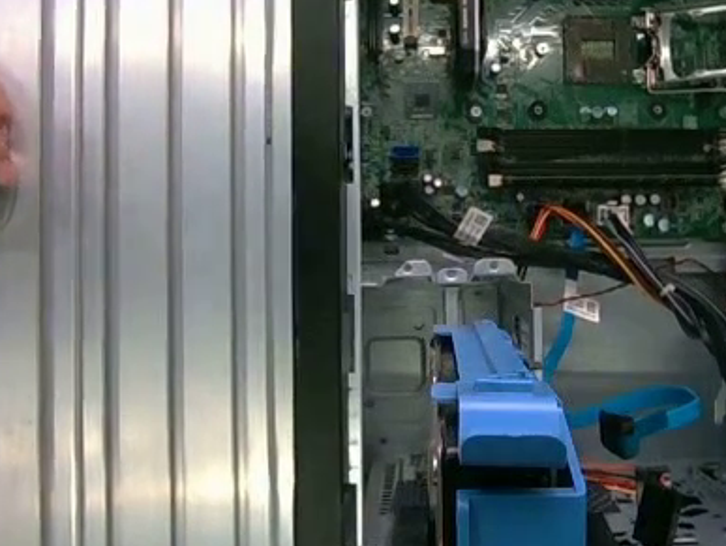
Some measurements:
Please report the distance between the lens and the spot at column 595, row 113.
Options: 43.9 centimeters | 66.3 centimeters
43.9 centimeters
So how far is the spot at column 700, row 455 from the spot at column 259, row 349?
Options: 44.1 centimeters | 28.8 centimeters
28.8 centimeters
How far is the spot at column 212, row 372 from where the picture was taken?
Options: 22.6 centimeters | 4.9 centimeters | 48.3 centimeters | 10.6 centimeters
48.3 centimeters
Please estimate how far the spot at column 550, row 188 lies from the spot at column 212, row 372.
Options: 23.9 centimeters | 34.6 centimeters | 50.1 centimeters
23.9 centimeters
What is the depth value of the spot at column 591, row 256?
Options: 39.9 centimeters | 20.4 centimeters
39.9 centimeters
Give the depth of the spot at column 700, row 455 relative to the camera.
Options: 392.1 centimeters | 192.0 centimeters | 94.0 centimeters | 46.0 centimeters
46.0 centimeters
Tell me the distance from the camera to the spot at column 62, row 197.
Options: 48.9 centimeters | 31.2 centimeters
48.9 centimeters
